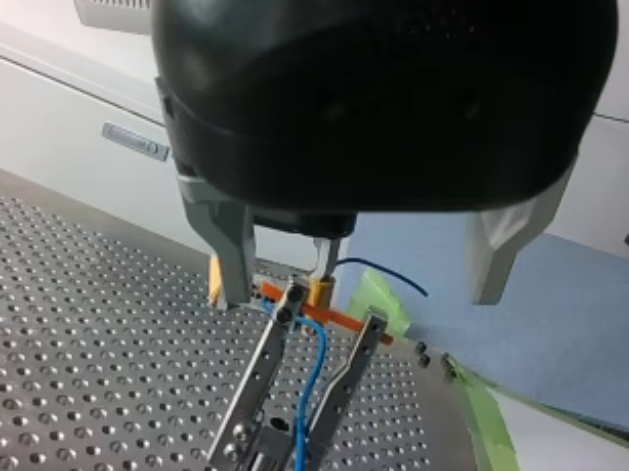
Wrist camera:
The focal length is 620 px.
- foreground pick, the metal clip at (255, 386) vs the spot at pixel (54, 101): metal clip at (255, 386)
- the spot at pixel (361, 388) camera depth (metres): 0.510
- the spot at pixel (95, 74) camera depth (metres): 1.079
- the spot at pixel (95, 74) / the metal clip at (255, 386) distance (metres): 1.021
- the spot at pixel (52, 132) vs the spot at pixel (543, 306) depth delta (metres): 0.241
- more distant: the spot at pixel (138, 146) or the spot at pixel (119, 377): spot at pixel (138, 146)
